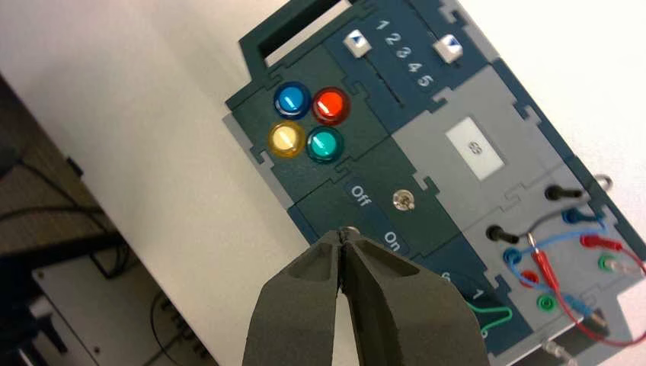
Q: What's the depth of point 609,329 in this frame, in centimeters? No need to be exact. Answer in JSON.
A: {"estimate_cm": 26}
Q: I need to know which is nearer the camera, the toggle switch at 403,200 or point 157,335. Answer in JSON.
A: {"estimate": "toggle switch at 403,200"}
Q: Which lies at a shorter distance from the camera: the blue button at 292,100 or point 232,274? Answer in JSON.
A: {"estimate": "blue button at 292,100"}
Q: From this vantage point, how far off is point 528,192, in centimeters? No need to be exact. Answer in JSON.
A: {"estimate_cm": 26}
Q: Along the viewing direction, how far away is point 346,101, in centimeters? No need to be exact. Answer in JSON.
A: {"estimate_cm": 27}
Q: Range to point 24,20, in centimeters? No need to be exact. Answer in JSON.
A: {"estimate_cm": 41}
